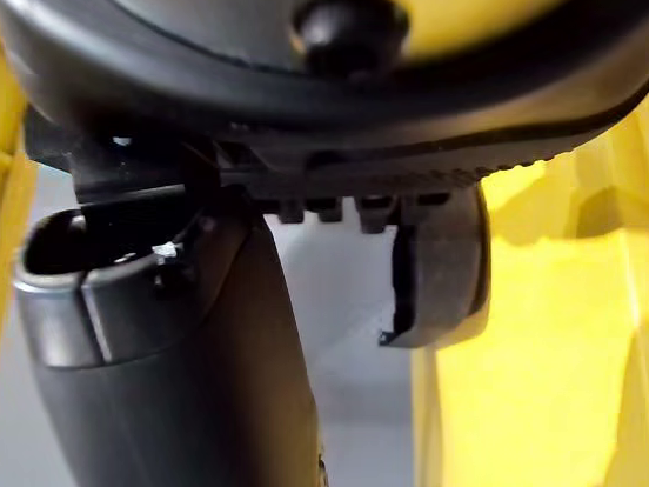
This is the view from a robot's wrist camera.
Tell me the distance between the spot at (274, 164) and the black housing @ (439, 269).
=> 13.3 centimeters
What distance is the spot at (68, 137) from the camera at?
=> 6.7 centimeters
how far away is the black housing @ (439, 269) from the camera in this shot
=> 18.2 centimeters
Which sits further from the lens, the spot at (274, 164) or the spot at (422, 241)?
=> the spot at (422, 241)
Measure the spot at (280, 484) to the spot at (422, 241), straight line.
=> 13.6 centimeters
